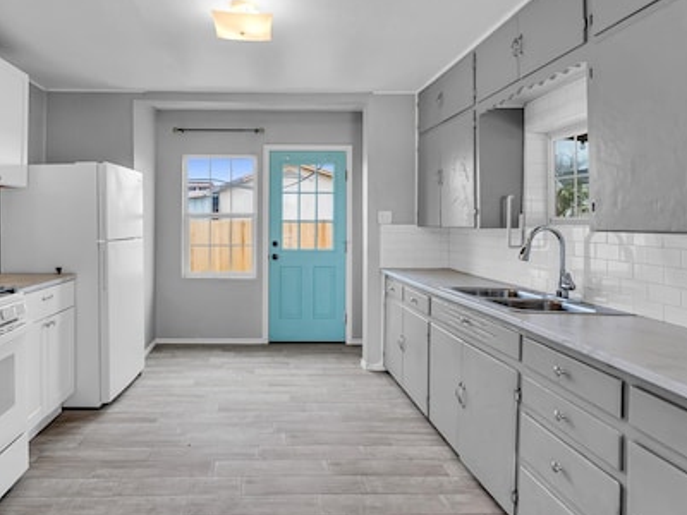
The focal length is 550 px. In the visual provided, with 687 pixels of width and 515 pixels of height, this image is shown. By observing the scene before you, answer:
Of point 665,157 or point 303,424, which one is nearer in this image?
point 665,157

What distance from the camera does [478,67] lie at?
3.44 meters

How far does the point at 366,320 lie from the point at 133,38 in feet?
9.53

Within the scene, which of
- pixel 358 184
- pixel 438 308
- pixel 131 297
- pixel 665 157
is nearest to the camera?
pixel 665 157

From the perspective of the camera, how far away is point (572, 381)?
1.97m

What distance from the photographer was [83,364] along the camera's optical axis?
11.6 ft

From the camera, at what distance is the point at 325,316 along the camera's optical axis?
18.5 ft

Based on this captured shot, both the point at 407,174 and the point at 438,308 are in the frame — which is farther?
the point at 407,174

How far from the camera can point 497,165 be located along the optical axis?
3.48 meters

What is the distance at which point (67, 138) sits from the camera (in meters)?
4.28

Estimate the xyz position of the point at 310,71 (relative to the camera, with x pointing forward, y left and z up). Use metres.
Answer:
(3.97, 0.25, 1.39)

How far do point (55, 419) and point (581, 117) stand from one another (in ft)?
11.7

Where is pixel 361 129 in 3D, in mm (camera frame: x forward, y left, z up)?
(5502, -166, 1297)

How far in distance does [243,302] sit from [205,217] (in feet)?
3.11

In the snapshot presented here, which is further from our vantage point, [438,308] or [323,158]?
[323,158]

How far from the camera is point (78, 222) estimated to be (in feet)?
11.3

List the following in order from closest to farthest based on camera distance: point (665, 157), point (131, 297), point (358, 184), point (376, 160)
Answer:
1. point (665, 157)
2. point (131, 297)
3. point (376, 160)
4. point (358, 184)

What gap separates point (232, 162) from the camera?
536cm

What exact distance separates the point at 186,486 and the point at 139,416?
102 cm

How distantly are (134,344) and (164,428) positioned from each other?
999 mm

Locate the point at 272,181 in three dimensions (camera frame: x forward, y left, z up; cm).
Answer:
(541, 73, 77)

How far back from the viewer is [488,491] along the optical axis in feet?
8.87

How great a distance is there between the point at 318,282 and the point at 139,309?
1.95m
